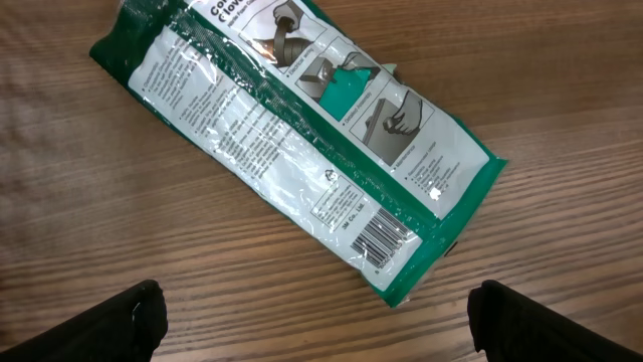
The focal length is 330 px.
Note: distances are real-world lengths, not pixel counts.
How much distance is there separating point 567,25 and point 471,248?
0.228 metres

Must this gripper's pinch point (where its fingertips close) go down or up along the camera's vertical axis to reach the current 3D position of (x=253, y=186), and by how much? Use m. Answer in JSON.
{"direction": "up", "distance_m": 0.031}

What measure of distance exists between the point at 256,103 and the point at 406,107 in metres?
0.101

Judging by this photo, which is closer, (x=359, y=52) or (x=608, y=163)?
(x=359, y=52)

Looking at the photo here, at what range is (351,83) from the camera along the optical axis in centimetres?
21.8

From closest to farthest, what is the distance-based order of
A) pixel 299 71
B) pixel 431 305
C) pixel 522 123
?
pixel 299 71 → pixel 431 305 → pixel 522 123

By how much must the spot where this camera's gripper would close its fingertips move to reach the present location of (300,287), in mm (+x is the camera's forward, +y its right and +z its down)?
(160, -16, 48)

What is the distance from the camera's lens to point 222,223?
249 millimetres

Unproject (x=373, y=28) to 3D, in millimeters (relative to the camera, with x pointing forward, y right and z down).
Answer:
(274, 43, -129)

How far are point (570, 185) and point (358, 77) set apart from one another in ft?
0.742

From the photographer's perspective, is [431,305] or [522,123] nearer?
[431,305]

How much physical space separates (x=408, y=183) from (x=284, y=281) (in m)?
0.120

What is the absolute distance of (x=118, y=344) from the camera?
0.076 meters

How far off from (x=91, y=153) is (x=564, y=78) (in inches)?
15.93

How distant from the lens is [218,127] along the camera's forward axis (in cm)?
22.0

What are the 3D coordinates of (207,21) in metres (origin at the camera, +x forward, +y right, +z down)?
(0.211, -0.075, -0.104)

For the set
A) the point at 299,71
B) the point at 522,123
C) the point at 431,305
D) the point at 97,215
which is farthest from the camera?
the point at 522,123

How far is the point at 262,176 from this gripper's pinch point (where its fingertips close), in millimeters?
139

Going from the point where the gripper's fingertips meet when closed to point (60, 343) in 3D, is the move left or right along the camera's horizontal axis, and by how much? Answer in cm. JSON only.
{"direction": "left", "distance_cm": 4.8}

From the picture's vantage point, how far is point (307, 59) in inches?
8.48

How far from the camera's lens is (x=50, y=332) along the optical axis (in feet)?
0.208

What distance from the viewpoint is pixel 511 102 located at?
28.9 cm

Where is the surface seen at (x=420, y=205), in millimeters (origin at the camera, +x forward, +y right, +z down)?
(233, 70, 17)

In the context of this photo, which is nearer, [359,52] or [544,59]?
[359,52]

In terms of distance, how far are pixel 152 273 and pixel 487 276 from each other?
271mm

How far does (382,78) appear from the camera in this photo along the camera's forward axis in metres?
0.222

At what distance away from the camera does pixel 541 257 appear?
11.24 inches
